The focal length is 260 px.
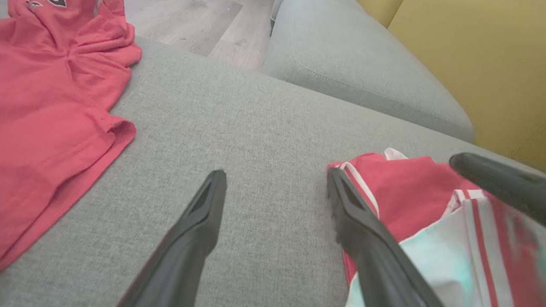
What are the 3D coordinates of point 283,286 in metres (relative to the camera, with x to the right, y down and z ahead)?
(0.007, 0.084, 0.163)

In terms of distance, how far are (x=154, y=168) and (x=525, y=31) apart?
97.2 centimetres

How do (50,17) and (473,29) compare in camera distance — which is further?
(473,29)

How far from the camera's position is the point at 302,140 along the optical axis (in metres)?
0.278

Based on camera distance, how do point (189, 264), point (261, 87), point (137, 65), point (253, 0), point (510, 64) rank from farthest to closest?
point (253, 0)
point (510, 64)
point (261, 87)
point (137, 65)
point (189, 264)

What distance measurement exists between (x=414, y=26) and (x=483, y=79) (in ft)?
1.927

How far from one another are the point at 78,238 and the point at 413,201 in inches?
8.90

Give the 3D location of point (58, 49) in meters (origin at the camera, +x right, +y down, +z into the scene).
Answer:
(-0.192, -0.093, 0.227)

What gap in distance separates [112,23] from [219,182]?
0.304 m

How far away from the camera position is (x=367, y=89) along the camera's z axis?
61.5cm

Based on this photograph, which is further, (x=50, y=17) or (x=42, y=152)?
(x=50, y=17)

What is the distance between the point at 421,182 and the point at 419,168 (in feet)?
0.037

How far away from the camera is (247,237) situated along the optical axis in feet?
0.585

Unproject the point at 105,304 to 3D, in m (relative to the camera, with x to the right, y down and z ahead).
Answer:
(-0.087, 0.078, 0.131)

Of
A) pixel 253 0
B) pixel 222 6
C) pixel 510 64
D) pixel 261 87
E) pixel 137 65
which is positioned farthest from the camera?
pixel 253 0

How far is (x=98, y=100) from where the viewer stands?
22.4 cm

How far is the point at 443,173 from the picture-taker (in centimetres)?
20.1

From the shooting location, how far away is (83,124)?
7.72 inches

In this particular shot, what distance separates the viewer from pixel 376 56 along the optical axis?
29.40 inches

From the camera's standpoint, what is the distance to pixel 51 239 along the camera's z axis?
143 millimetres

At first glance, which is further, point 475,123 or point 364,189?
point 475,123

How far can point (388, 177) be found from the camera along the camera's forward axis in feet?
0.648

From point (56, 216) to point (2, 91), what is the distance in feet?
0.384
